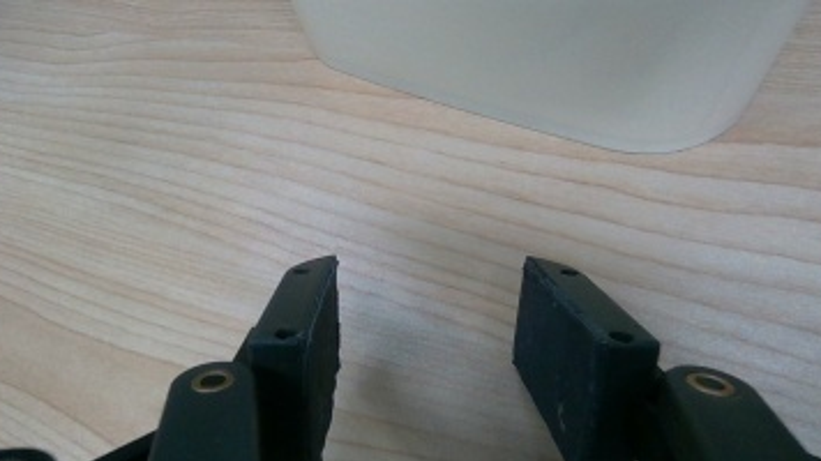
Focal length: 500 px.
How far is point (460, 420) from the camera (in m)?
0.11
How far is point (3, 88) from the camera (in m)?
0.22
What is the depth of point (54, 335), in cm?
14.3
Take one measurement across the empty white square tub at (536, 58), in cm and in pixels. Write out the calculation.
True span: about 11.2 cm
Edge pixels: (351, 76), (764, 76)
Apparent span = 764 - 351 = 413 px
